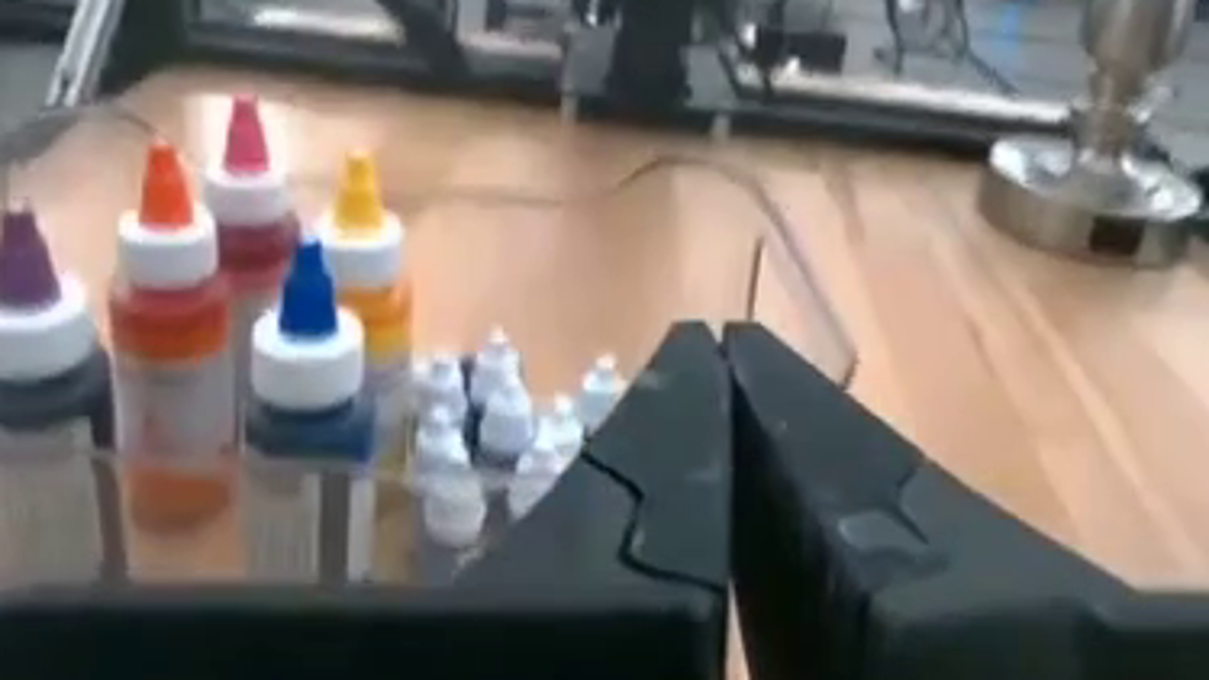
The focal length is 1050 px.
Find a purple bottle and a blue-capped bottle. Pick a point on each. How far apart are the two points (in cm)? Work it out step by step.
Purple bottle: pixel (37, 378), depth ≈ 24.3 cm
Blue-capped bottle: pixel (307, 420), depth ≈ 24.9 cm
Offset across the image ≈ 6.2 cm
Depth offset = 24.9 - 24.3 = 0.6 cm
Total distance = √(offset across the image² + depth offset²) = √(6.2² + 0.6²) = 6.2 cm
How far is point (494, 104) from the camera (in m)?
0.756
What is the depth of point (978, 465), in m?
0.402
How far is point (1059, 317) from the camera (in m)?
0.534
